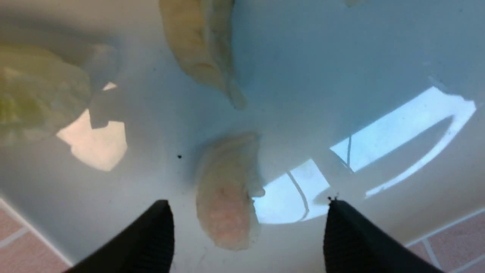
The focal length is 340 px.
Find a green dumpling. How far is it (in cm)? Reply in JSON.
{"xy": [34, 94], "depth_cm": 9.9}
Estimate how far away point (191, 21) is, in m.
0.098
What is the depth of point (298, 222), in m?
0.159
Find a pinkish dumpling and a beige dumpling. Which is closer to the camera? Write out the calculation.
Pinkish dumpling: pixel (225, 193), depth ≈ 13.9 cm
Beige dumpling: pixel (201, 45), depth ≈ 10.1 cm
Comparison: 10.1 < 13.9
Closer: beige dumpling
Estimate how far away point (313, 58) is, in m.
0.128
